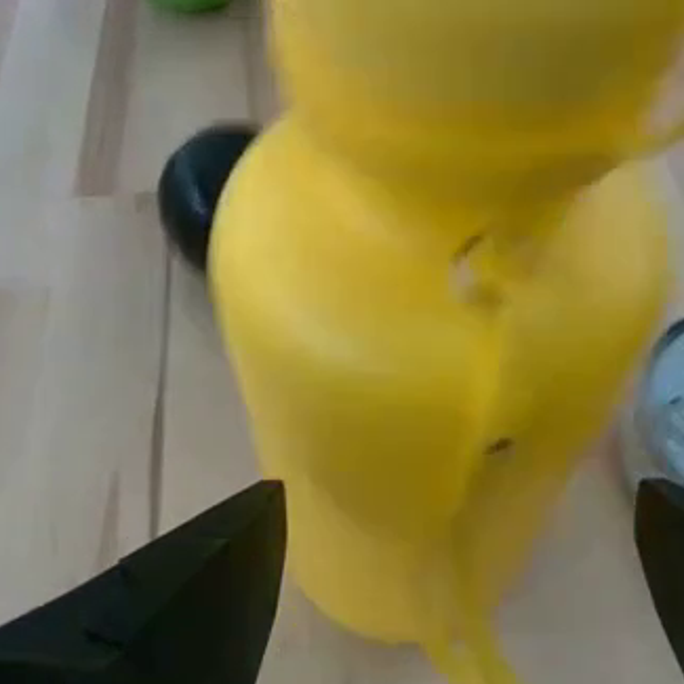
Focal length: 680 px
If x were measured rightward from the left edge, which of the black ball and the image centre would have the higher x, the centre or the object? Answer in JSON.

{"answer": "the centre"}

Suppose something hits the yellow bottle at (443, 259) on the side opposite the black ball. Does the yellow bottle at (443, 259) move right or left in the image? Answer in JSON.

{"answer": "left"}

Is it true that the black ball is closer to the camera than the yellow bottle at (443, 259)? Answer in JSON.

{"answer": "no"}

To bring the camera into contact with one of the black ball or the yellow bottle at (443, 259), which needs less travel? Answer in JSON.

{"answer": "the yellow bottle"}

